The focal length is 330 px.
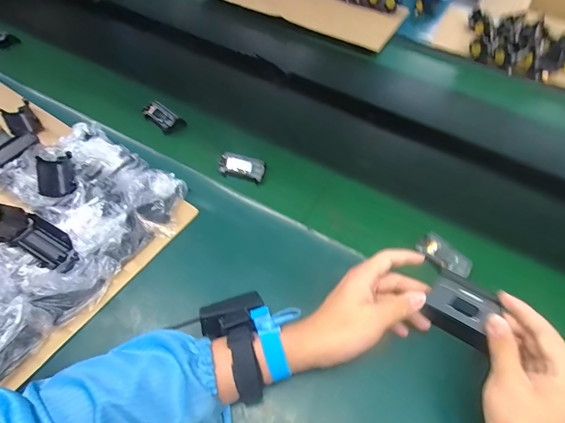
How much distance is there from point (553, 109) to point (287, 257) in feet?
2.512

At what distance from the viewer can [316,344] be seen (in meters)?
0.326

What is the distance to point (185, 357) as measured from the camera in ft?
0.990

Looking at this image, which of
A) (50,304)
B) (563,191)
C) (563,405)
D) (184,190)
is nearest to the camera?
(563,405)

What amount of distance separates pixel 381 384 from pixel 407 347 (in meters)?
0.051

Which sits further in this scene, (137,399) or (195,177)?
(195,177)

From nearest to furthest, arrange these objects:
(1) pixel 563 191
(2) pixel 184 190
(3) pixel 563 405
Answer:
(3) pixel 563 405
(2) pixel 184 190
(1) pixel 563 191

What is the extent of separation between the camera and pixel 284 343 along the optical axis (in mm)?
332

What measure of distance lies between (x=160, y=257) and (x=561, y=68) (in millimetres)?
946

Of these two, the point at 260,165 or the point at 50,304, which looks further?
the point at 260,165

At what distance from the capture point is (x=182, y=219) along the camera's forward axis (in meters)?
0.474

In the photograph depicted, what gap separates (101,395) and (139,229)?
21.2 centimetres

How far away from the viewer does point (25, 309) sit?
1.185 feet

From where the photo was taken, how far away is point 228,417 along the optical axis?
33.5 cm

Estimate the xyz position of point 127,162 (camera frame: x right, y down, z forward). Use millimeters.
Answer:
(-227, -73, 488)

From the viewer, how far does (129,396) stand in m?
0.283

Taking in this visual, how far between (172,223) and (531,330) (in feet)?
1.430

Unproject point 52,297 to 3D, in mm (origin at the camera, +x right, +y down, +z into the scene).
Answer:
(-265, 100, 383)

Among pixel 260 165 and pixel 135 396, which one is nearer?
pixel 135 396

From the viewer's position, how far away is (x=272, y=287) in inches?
17.72

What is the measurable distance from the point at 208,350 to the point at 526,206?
0.928 metres

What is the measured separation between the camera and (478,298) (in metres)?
0.353

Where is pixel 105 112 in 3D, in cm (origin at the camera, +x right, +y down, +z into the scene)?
(-69.9, -39.1, 131.0)
